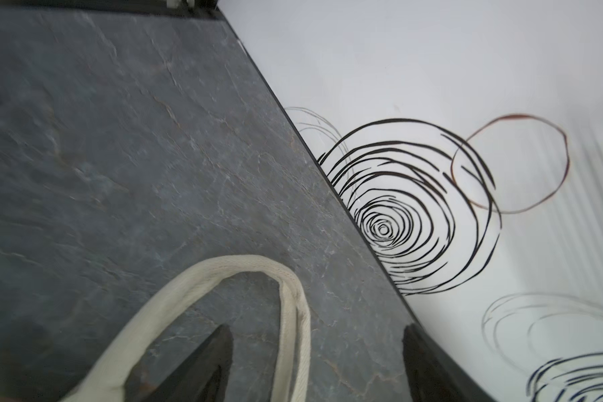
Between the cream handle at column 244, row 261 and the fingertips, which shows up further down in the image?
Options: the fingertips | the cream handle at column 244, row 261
the fingertips
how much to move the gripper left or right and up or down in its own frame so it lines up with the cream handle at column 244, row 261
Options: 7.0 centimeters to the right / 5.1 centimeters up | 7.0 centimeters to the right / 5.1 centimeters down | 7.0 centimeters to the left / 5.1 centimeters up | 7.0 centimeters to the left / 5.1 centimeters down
7.0 centimeters to the left / 5.1 centimeters down
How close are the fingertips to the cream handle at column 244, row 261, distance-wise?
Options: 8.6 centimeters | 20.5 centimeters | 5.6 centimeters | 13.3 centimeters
13.3 centimeters
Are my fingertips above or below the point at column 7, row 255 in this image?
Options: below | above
below
